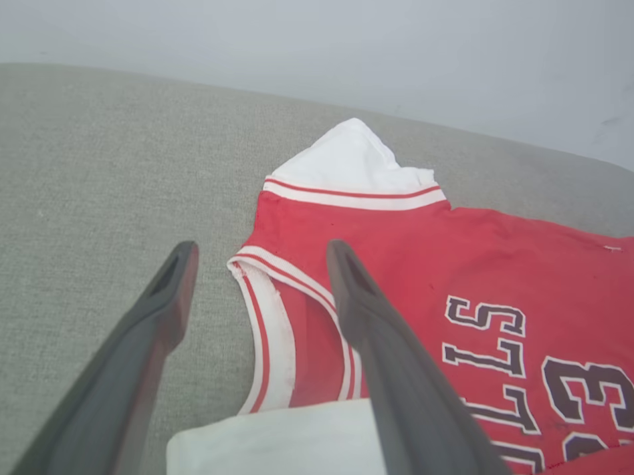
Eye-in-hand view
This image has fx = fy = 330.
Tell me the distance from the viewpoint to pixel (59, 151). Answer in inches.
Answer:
10 inches
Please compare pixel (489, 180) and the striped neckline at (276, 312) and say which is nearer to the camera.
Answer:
The striped neckline at (276, 312)
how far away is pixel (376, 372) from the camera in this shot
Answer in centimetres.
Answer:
7 centimetres
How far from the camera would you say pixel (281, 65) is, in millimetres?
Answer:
558 millimetres
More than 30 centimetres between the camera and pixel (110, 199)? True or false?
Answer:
False
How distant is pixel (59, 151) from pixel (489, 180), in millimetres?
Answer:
445 millimetres
